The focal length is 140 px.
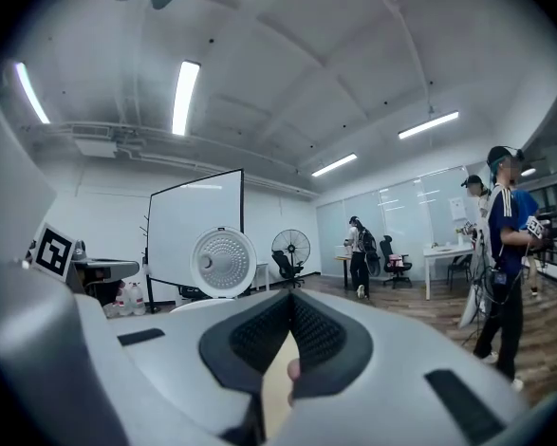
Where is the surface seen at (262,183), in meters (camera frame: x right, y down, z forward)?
(-0.426, -1.020, 3.630)

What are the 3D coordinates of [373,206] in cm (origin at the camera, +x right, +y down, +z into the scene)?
(249.5, -43.9, 328.5)

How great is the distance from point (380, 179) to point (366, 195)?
0.566 m

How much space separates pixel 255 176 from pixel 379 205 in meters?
3.220

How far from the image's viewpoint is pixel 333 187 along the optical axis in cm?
436.5

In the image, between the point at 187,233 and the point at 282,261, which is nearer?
the point at 187,233

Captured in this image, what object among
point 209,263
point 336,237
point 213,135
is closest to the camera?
point 209,263

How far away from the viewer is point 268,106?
241.6 cm

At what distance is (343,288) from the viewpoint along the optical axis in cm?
292.0

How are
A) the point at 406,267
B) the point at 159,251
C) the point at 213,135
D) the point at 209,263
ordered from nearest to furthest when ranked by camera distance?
the point at 209,263
the point at 159,251
the point at 406,267
the point at 213,135

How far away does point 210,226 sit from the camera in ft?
3.326

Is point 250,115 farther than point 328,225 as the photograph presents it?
No

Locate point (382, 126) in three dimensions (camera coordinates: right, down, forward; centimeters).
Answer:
(239.7, -227.9, 244.4)

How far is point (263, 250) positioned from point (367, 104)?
4192mm

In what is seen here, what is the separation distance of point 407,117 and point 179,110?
13.869 feet

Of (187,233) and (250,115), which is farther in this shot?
(250,115)

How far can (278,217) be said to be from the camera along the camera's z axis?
164.34 inches

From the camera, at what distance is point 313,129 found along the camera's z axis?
3037 mm

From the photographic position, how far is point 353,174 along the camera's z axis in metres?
3.791

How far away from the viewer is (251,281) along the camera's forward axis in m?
0.483

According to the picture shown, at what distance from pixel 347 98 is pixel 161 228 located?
3517 mm

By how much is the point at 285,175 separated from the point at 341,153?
179.6 centimetres

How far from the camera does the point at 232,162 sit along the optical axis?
3.429 meters
